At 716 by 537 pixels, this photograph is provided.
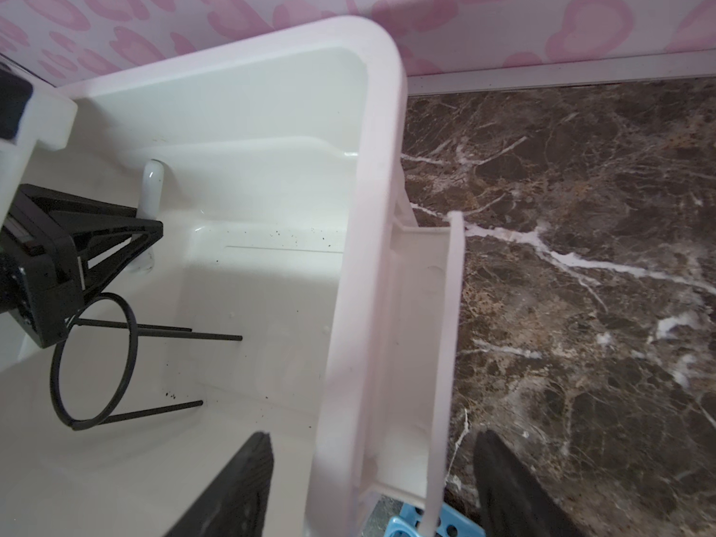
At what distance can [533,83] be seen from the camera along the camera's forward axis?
0.27m

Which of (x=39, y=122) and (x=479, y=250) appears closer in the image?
(x=39, y=122)

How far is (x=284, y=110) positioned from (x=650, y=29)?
28.4cm

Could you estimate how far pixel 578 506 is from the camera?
7.83 inches

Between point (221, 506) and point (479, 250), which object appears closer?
point (221, 506)

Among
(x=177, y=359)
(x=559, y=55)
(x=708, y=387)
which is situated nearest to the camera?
(x=708, y=387)

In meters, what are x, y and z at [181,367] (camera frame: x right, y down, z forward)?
(-0.186, 0.099, 0.348)

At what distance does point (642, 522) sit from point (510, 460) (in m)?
0.20

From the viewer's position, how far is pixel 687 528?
17.8 centimetres

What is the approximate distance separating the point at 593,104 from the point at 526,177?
72 millimetres

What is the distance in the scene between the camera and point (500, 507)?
6.9 centimetres

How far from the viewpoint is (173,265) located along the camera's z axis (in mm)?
367

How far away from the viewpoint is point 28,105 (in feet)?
0.55

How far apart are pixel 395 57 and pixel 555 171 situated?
19.1cm

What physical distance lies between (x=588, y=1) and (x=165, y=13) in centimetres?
39.3

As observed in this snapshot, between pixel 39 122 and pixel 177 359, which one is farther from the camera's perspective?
pixel 177 359

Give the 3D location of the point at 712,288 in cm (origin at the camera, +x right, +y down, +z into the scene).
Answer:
(22.5, 1.2, 19.4)

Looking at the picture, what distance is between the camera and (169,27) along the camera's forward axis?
0.36m

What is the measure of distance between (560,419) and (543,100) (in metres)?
0.23

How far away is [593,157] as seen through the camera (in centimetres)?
23.6

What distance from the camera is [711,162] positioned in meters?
0.21

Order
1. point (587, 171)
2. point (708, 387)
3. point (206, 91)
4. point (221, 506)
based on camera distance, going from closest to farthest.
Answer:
point (221, 506)
point (206, 91)
point (708, 387)
point (587, 171)

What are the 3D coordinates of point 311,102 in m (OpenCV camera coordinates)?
(-0.022, -0.075, 0.156)
